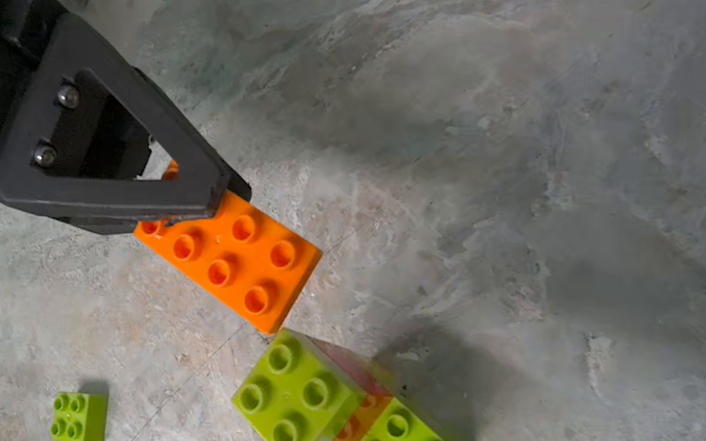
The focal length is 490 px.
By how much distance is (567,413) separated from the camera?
0.784 ft

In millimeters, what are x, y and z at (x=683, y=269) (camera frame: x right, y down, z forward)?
(133, 22, 246)

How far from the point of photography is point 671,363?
0.236 metres

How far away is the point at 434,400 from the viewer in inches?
9.97

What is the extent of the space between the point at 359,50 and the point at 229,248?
19.8 cm

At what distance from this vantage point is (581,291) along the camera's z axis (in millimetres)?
253

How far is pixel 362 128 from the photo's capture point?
306mm

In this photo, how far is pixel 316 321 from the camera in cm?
28.0

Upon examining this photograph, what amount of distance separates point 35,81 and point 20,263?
0.895ft

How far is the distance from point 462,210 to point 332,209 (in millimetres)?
69

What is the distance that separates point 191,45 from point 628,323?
30.8cm

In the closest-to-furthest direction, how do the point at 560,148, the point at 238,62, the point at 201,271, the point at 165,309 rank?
the point at 201,271 < the point at 560,148 < the point at 165,309 < the point at 238,62

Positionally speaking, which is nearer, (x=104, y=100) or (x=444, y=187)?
(x=104, y=100)

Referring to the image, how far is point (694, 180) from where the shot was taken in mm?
256

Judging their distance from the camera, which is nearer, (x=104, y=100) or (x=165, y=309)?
(x=104, y=100)

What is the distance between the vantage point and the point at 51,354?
1.066ft

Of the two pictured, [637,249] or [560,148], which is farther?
[560,148]

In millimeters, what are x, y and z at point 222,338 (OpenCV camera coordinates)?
(-80, 68, 291)

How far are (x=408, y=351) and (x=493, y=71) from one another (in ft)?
0.469

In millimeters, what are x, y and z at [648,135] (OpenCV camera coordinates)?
(125, -32, 266)

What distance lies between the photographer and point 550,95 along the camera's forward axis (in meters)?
0.283

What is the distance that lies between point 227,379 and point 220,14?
0.242 metres

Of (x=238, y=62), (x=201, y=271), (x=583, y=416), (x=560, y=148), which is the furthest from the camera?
(x=238, y=62)
